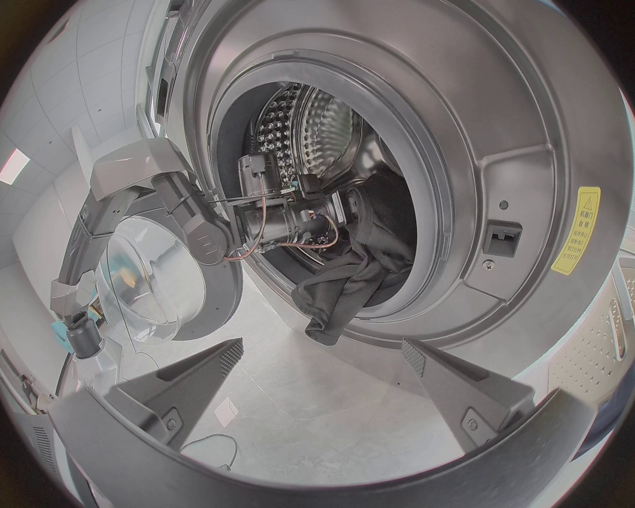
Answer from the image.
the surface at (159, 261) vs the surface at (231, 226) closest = the surface at (231, 226)
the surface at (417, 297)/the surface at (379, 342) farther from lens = the surface at (379, 342)
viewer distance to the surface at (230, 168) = 23.0 centimeters
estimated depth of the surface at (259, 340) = 63.4 centimeters
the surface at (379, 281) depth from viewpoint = 24.1 centimeters
